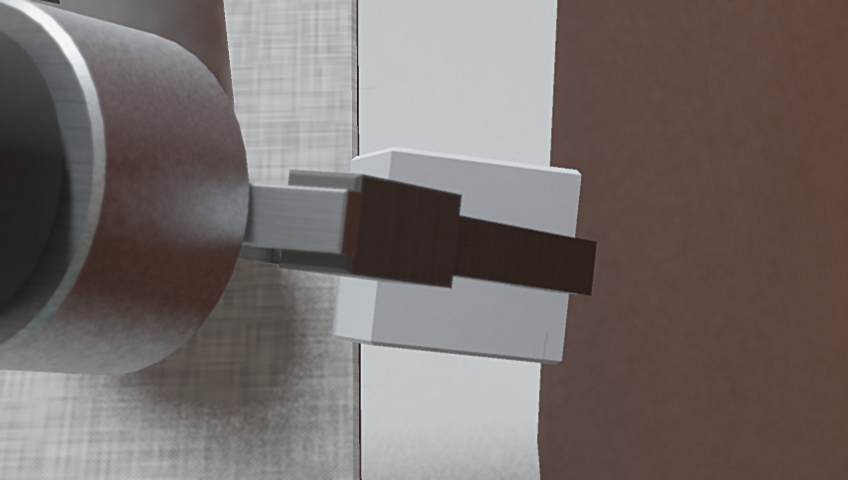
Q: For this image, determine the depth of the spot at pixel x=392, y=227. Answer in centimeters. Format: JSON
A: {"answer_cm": 40.9}
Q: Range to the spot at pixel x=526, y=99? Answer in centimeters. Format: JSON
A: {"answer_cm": 180.6}
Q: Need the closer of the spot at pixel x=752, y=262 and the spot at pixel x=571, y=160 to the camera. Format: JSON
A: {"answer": "spot at pixel x=752, y=262"}
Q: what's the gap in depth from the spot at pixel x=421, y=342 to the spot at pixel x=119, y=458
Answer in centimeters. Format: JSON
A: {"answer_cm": 16.4}
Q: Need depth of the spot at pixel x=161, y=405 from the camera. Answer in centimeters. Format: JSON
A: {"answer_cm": 68.5}
